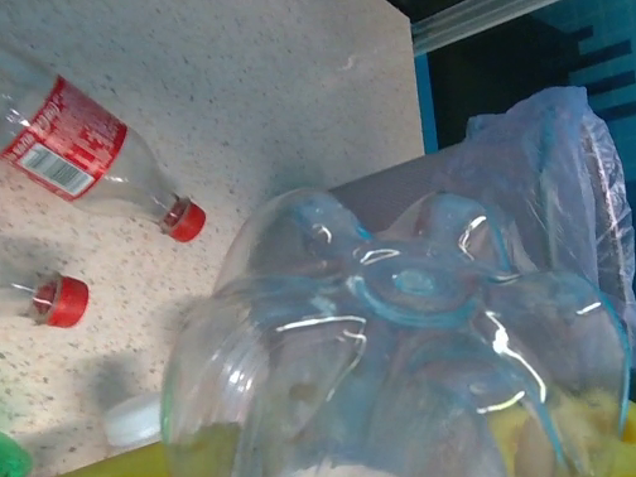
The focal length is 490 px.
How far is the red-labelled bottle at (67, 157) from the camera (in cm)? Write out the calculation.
Real size ~ 5.7 cm
Edges: (48, 190), (99, 107)
Apparent size = sqrt((99 - 48)**2 + (190 - 107)**2) = 97 px
Depth = focal length * real size / apparent size = 490 * 5.7 / 97 = 28.8 cm
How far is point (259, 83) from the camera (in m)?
0.488
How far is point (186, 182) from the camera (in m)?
0.405
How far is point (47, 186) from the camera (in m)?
0.289
